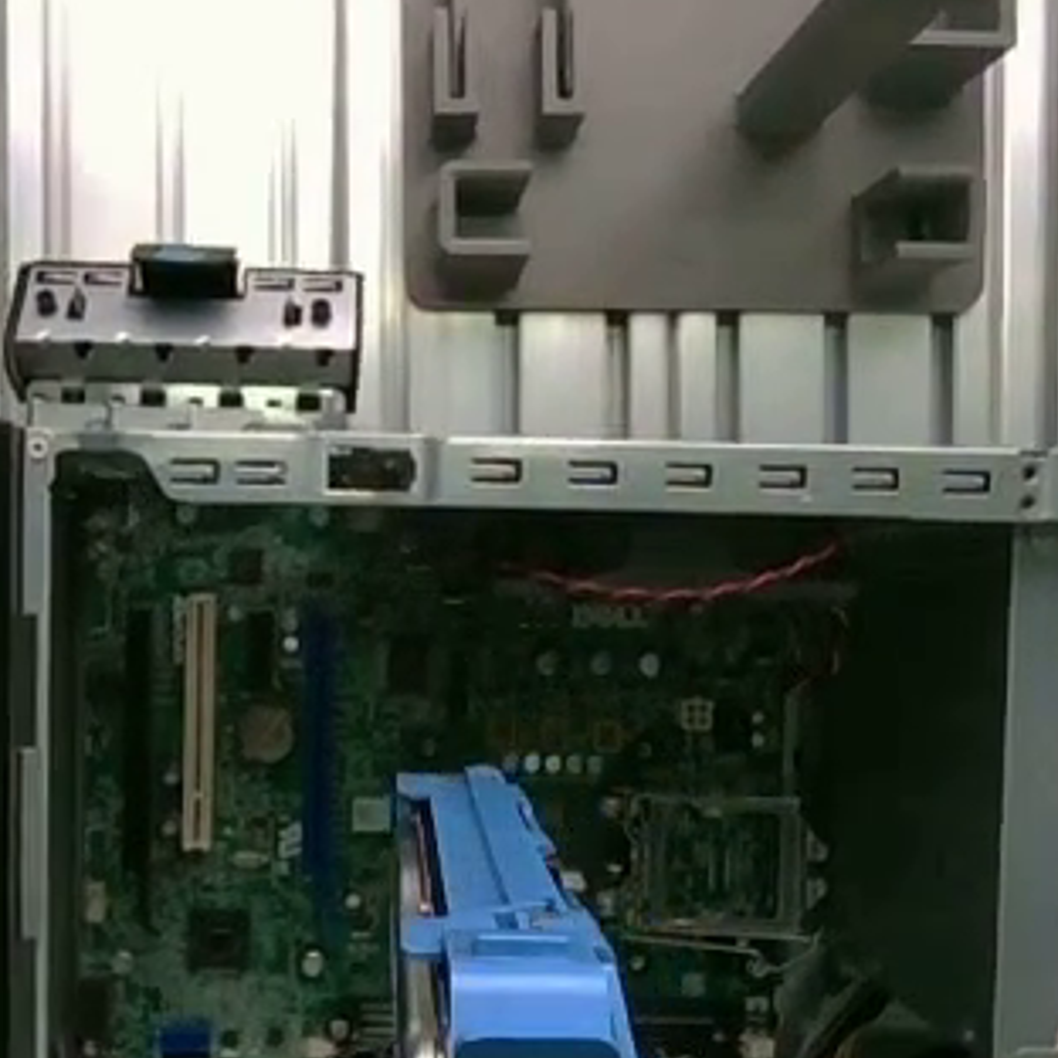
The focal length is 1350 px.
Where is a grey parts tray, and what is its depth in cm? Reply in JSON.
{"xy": [707, 22], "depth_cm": 46.5}
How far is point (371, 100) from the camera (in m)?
0.469
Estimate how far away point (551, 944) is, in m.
0.156
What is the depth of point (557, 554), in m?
0.444
